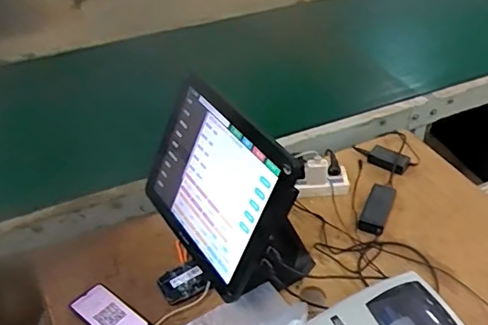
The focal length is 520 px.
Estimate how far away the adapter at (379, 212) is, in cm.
118.0
